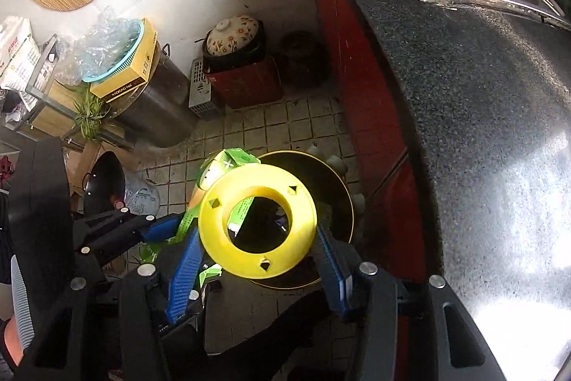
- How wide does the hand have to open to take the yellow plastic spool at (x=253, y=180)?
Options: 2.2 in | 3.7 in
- 2.2 in
